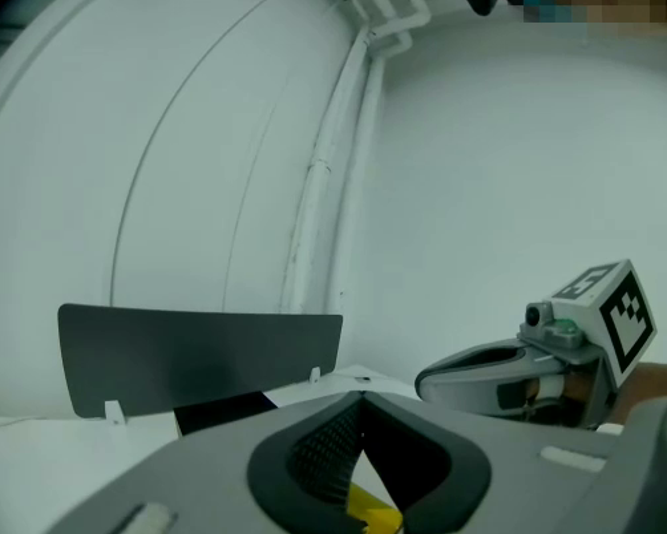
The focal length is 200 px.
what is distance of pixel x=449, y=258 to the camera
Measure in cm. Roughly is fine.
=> Approximately 74 cm
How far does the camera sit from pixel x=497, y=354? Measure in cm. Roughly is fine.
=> Approximately 13 cm
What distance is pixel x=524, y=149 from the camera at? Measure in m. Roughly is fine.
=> Approximately 0.62 m
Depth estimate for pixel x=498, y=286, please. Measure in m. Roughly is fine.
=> Approximately 0.61 m
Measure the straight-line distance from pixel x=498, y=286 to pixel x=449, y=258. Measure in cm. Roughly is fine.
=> Approximately 23 cm
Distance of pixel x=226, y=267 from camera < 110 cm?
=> Yes
